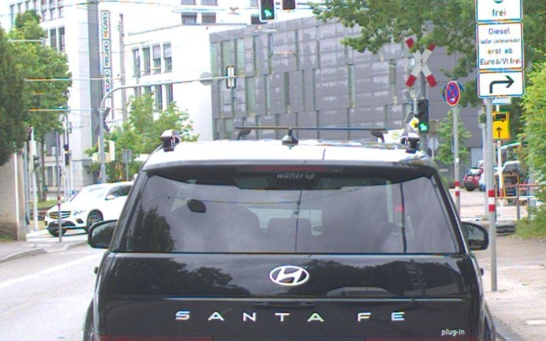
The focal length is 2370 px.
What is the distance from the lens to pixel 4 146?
64.4 m

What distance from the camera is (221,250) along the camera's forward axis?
32.2 feet

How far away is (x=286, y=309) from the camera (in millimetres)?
9848

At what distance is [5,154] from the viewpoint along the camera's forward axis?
64743mm

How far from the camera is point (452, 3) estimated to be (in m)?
53.3

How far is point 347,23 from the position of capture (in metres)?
55.2
